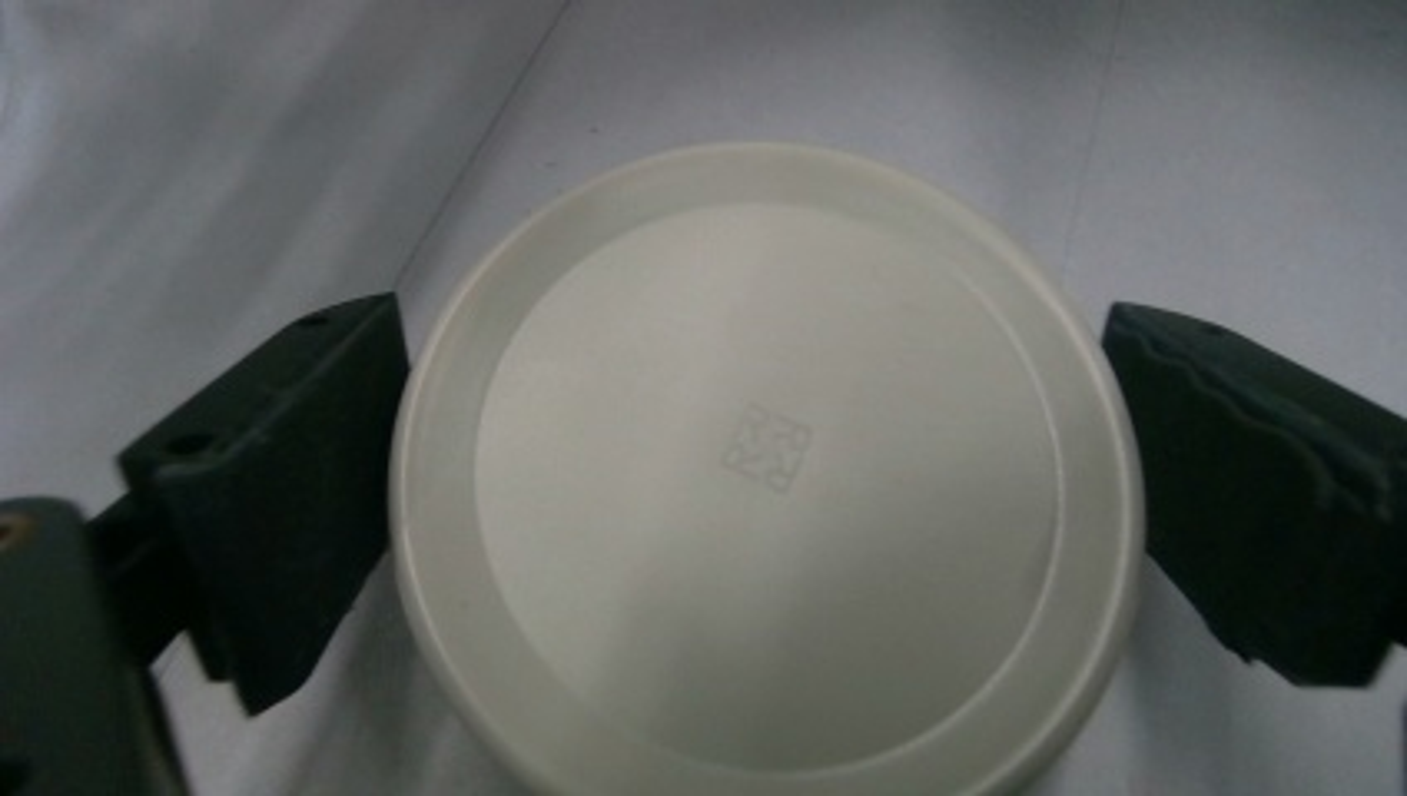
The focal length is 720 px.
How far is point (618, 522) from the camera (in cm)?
7.8
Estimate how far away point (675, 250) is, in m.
0.09
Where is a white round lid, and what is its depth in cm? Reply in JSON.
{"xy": [834, 605], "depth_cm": 7.5}
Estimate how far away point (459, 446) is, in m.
0.07
